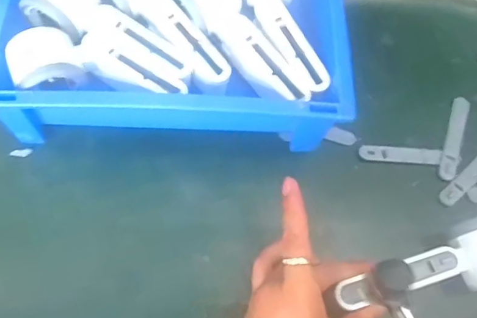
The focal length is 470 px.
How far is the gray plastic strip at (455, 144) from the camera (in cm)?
45.5
